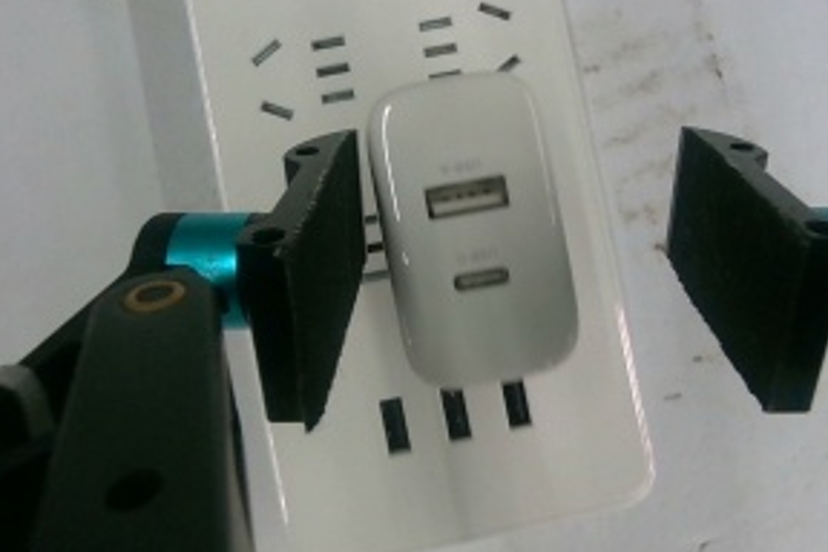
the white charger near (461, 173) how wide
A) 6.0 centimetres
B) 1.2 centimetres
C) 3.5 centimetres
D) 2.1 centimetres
C
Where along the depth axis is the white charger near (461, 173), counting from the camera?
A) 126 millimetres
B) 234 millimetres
A
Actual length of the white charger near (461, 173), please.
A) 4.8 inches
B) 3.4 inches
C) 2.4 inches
C
